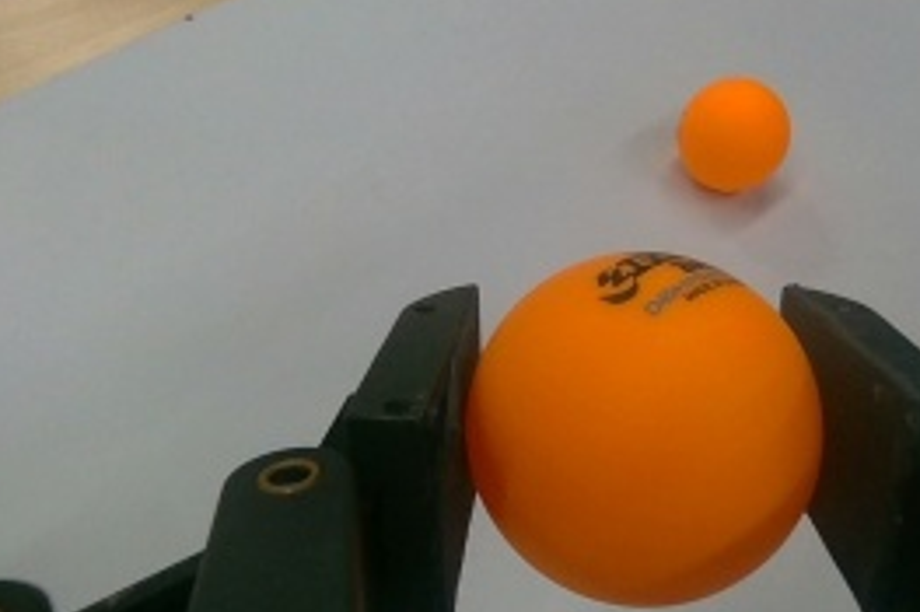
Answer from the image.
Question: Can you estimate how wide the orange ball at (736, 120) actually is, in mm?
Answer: Looks like 38 mm.

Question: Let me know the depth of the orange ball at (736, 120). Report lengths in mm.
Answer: Somewhere near 262 mm.

